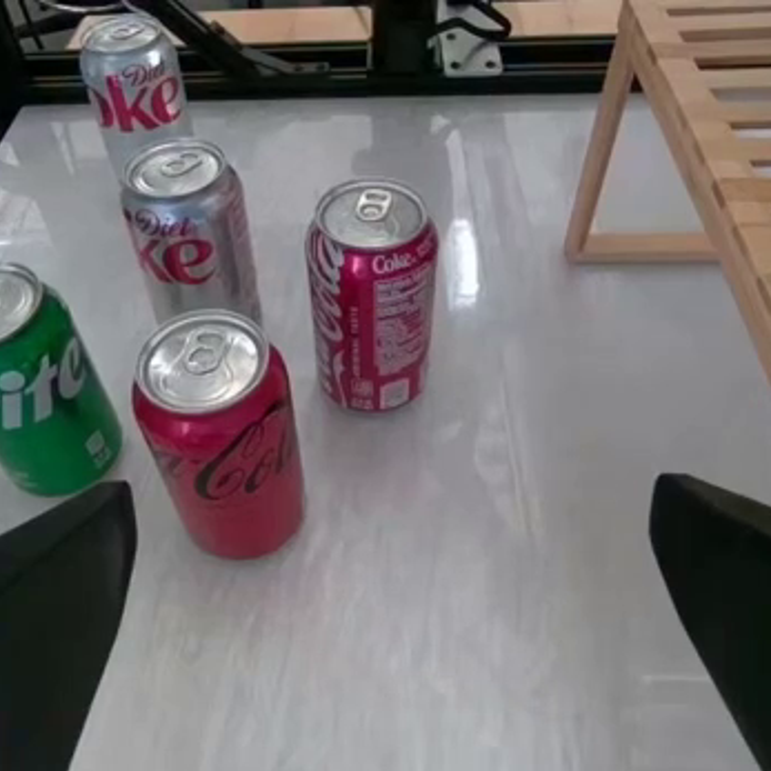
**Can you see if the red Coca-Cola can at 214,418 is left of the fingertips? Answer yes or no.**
Yes.

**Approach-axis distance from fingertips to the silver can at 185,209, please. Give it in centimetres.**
Along where the gripper points, the separation between its tips and the silver can at 185,209 is 28.0 centimetres.

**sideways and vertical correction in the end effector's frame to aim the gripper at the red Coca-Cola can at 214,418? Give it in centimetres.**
To center the red Coca-Cola can at 214,418 on the tool axis, the gripper moves 5.4 centimetres to the left and 5.0 centimetres down.

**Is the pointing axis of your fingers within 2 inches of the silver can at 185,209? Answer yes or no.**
No.

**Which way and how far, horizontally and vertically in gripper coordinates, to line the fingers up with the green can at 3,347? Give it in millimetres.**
To center the green can at 3,347 on the tool axis, the gripper moves 149 millimetres to the left and 33 millimetres down.

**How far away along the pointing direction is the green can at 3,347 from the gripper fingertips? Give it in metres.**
The forward distance from the fingertips along the gripper's axis to the green can at 3,347 is 0.199 metres.

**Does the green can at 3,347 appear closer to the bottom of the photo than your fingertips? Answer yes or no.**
No.

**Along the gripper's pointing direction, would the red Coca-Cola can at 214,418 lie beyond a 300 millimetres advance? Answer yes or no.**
No.

